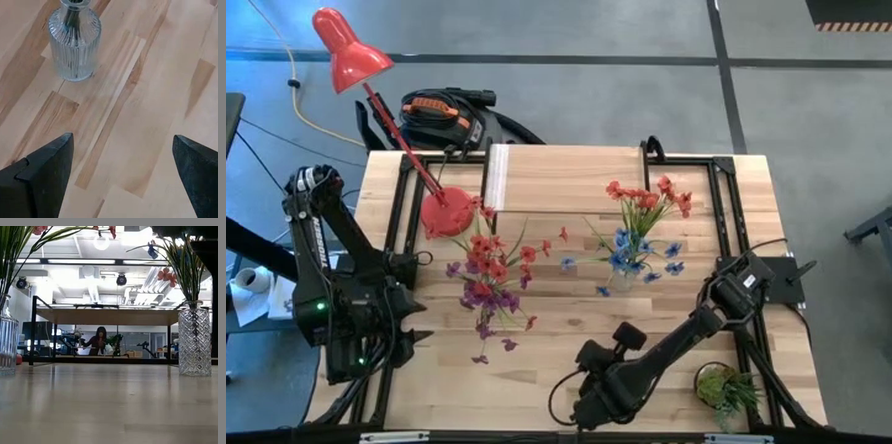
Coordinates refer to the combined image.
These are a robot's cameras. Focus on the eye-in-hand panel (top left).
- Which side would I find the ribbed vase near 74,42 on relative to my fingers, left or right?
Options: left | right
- left
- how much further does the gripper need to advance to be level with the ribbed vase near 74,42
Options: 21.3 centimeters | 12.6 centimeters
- 12.6 centimeters
